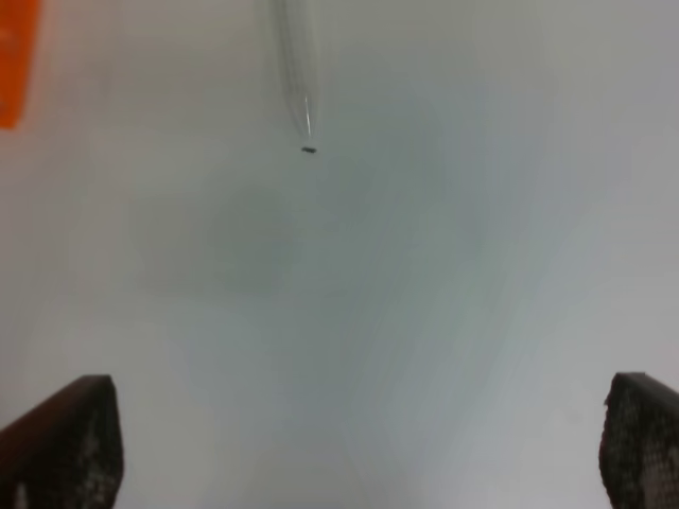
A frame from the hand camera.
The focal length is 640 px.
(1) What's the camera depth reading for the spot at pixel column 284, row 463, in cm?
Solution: The spot at pixel column 284, row 463 sits about 34.3 cm away.
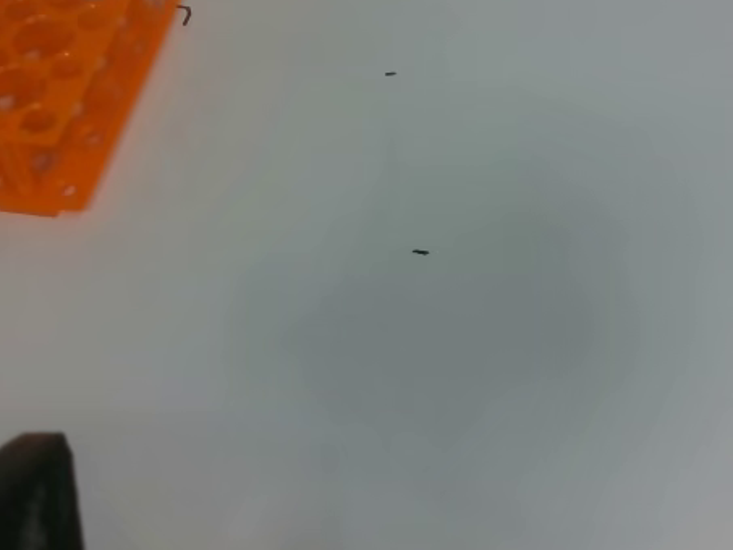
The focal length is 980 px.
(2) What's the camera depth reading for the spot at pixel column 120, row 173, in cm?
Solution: The spot at pixel column 120, row 173 sits about 50.8 cm away.
